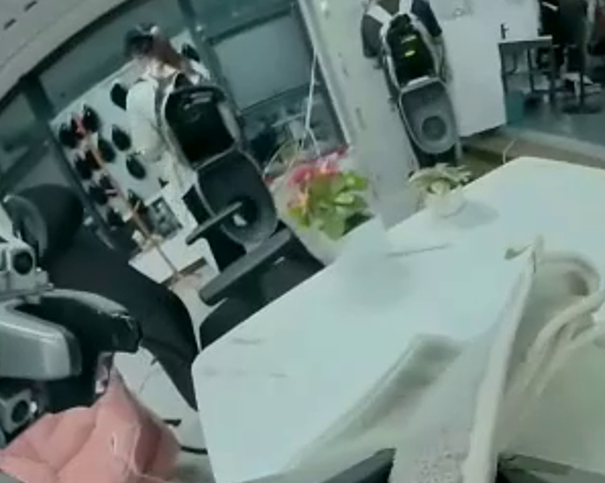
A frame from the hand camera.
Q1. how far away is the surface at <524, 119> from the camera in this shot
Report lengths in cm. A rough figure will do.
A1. The surface at <524, 119> appears at a camera distance of 240 cm.

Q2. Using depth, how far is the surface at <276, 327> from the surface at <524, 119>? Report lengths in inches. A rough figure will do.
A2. The surface at <276, 327> and the surface at <524, 119> are 125 in apart.

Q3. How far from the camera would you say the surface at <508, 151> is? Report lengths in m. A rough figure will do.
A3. The distance from the camera to the surface at <508, 151> is 2.03 m.

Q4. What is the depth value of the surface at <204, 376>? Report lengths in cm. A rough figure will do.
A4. From the viewpoint of this photo, the surface at <204, 376> is 38 cm away.

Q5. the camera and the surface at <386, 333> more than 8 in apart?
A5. Yes.

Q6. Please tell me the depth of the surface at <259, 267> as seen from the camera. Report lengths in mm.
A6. The surface at <259, 267> sits 693 mm from the camera.

